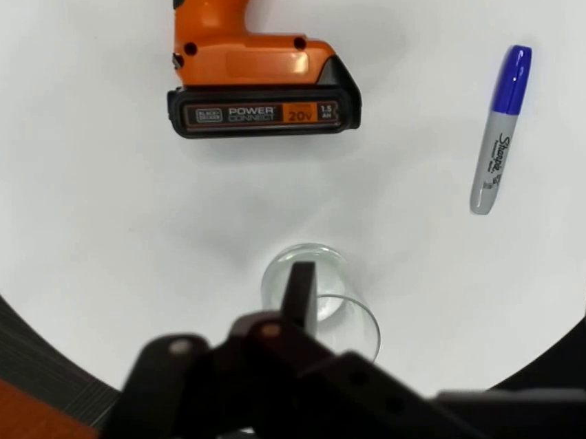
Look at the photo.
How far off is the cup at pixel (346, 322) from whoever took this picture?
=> 15.8 inches.
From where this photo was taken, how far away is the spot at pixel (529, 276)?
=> 17.5 inches.
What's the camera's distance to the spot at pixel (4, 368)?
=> 49.3 inches.
